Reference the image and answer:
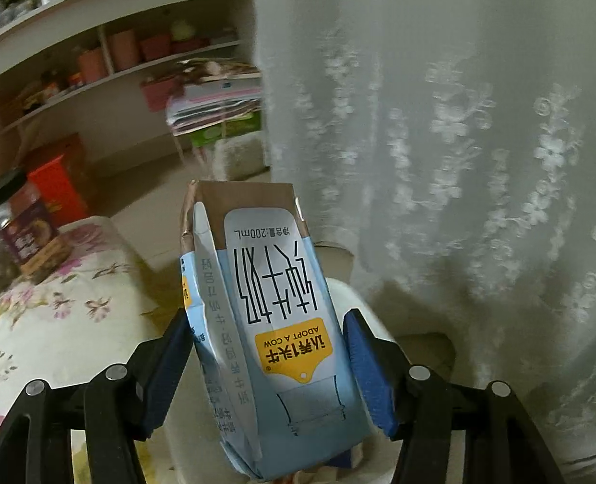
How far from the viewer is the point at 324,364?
0.104 meters

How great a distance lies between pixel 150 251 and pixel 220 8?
3.095 ft

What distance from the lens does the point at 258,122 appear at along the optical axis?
88.0 centimetres

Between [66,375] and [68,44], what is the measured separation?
3.688 ft

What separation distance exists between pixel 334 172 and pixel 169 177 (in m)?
0.758

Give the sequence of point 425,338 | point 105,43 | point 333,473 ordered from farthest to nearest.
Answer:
point 105,43, point 425,338, point 333,473

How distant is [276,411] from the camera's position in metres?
0.091

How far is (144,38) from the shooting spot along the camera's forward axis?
78.9cm

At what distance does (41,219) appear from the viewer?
1.025 feet

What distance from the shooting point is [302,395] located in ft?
0.317

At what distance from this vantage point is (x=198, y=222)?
0.346 ft

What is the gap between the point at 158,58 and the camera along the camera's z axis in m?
0.821

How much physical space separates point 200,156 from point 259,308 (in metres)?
1.068

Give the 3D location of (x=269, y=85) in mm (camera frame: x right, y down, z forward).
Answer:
(-45, -280, 475)

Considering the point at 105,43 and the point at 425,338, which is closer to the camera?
the point at 425,338

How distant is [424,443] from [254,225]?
95 millimetres

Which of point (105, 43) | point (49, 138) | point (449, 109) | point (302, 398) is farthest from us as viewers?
point (49, 138)

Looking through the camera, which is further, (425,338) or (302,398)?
(425,338)

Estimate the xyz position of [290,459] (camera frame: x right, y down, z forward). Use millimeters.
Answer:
(-1, 76, 83)

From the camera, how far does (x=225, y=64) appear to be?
2.561 feet

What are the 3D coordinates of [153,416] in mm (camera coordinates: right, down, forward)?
(-37, 46, 61)

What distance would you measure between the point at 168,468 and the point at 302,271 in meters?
0.219

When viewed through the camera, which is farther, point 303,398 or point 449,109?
point 449,109
